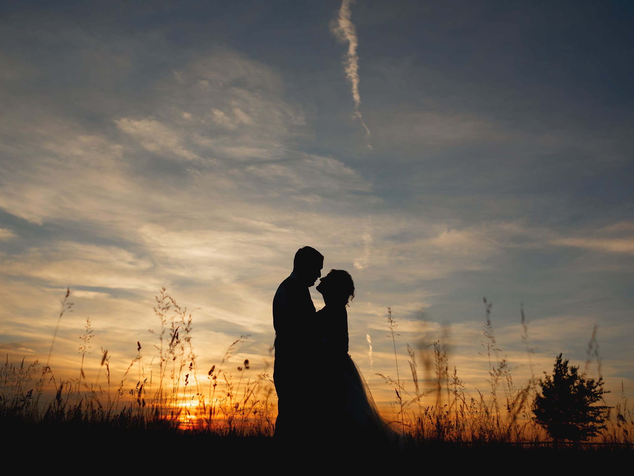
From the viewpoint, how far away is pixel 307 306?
3.71 m

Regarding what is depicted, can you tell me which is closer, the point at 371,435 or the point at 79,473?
the point at 79,473

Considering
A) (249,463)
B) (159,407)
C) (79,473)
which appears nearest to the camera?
(79,473)

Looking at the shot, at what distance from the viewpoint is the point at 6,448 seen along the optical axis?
10.4 feet

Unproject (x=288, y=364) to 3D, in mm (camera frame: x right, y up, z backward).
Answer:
(-276, -1228, -3689)

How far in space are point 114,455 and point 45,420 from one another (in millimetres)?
1456

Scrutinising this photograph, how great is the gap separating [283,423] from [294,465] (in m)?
0.38

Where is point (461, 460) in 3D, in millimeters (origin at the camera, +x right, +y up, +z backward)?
(1292, -2016, -3492)

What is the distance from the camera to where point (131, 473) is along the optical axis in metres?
2.89

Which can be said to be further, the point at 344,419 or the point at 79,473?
the point at 344,419

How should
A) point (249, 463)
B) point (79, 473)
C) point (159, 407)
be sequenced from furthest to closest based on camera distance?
point (159, 407)
point (249, 463)
point (79, 473)

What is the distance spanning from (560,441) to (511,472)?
1.29 m

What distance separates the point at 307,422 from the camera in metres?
3.54

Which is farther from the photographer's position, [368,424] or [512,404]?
[512,404]

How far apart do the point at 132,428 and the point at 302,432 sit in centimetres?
203

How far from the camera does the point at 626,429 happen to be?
5094 mm

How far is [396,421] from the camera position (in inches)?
175

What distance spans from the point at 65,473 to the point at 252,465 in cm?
140

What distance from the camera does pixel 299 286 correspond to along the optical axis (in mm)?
3766

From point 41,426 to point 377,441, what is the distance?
3404 millimetres

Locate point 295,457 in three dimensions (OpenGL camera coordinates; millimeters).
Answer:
(-192, -1957, -3418)

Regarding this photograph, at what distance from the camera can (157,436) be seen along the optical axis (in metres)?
3.89

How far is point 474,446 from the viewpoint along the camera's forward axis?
4027 mm
